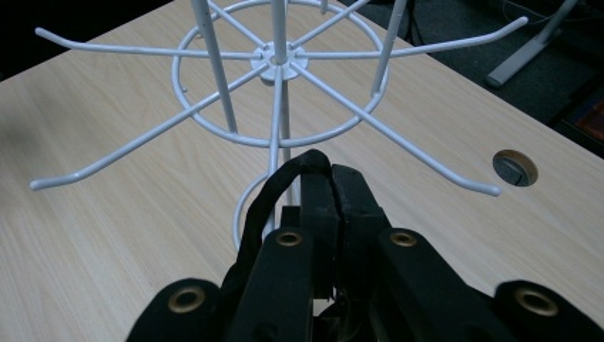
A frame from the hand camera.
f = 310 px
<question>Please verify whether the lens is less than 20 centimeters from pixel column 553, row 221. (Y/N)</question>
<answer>N</answer>
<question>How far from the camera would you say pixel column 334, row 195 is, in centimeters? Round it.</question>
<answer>It's roughly 10 centimeters from the lens.</answer>
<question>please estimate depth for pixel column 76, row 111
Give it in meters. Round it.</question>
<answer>Roughly 0.40 meters.</answer>
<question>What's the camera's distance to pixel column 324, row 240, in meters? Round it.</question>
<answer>Looks like 0.08 meters.</answer>
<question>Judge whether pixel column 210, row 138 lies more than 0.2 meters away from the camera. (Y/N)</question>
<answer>Y</answer>
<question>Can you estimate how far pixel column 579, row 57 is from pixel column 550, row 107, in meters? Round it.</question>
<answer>Estimated: 0.35 meters.</answer>
